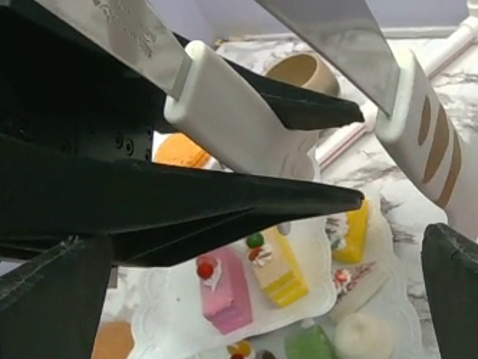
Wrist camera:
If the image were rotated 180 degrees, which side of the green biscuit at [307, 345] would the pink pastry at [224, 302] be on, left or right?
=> Right.
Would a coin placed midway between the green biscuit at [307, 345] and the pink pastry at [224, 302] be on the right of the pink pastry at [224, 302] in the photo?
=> Yes.
